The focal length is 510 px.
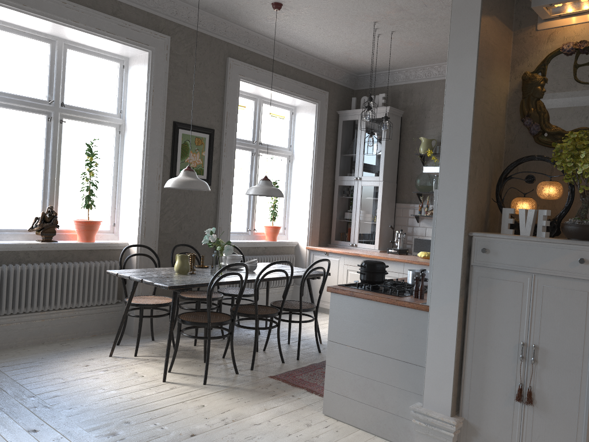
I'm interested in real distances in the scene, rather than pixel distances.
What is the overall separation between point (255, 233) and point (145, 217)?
1.94 metres

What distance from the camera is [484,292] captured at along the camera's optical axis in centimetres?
269

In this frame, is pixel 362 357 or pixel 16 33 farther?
pixel 16 33

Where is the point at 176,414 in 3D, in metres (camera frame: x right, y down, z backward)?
(-0.89, 1.23, -3.24)

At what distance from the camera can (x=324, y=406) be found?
3.38 metres

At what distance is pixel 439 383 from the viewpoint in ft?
9.17

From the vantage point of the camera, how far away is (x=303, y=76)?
6623 mm

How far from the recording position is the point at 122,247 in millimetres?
5049

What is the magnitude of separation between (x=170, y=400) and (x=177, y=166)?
257cm

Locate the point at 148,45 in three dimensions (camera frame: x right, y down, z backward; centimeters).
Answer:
(-162, -168, -489)

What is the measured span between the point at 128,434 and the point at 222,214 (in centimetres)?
308

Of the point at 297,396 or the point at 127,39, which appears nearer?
the point at 297,396

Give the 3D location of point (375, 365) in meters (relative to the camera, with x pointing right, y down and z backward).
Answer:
(0.36, 0.88, -3.13)

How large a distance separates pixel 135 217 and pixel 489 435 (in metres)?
3.75

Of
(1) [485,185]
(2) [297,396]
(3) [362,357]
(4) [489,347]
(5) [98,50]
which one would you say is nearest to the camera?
(4) [489,347]

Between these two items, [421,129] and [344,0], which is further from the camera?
[421,129]

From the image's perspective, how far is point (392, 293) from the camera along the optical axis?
3.23 meters

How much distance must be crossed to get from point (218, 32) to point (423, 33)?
2209mm

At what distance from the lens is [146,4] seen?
4871 mm

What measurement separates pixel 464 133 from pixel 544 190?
0.51 meters

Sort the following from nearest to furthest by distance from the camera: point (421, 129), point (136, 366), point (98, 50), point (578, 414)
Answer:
point (578, 414) < point (136, 366) < point (98, 50) < point (421, 129)

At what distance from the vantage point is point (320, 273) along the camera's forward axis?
508 centimetres

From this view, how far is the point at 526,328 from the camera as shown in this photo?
2549 millimetres
